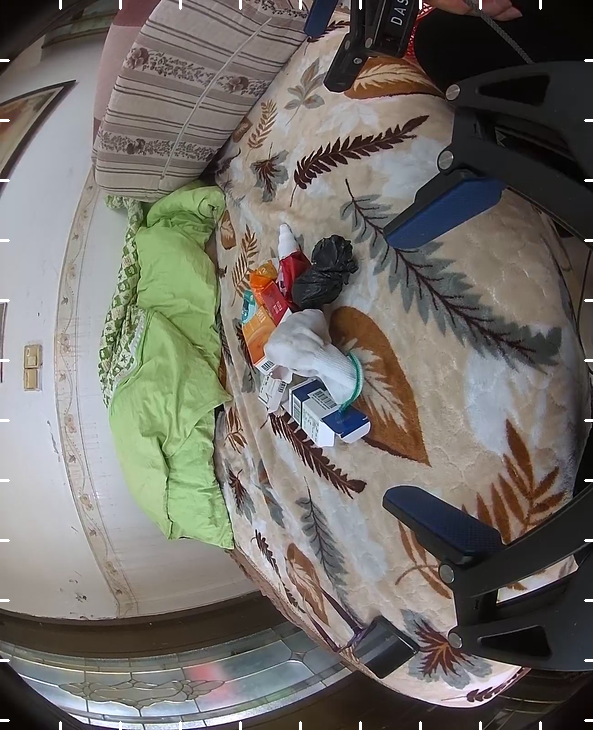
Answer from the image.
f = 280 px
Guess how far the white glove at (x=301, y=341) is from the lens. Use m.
~0.245 metres
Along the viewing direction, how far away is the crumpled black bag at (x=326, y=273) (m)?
~0.255 metres
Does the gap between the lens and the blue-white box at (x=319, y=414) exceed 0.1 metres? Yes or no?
yes
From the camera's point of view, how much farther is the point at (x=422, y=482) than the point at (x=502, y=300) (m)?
~0.051 metres
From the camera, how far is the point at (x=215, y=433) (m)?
~0.690 metres
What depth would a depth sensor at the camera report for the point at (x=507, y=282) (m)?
~0.149 metres
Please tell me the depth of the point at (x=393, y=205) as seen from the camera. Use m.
~0.212 metres
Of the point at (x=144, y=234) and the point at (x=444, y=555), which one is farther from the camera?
the point at (x=144, y=234)
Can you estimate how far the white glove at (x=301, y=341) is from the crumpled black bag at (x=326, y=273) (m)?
~0.071 metres
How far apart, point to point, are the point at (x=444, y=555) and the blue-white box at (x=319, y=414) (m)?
~0.215 metres
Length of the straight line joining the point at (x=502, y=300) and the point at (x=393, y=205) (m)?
~0.128 metres
